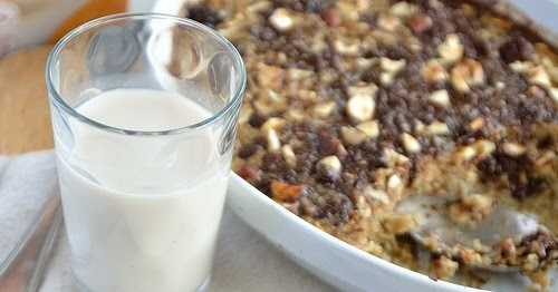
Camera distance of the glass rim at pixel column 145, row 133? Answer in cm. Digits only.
43.9
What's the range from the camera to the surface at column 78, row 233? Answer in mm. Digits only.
486
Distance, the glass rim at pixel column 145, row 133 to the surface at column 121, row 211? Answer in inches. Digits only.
1.4
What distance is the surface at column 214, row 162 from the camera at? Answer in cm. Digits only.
46.6
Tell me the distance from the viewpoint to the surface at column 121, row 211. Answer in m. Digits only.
0.462
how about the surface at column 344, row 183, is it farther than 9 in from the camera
Yes
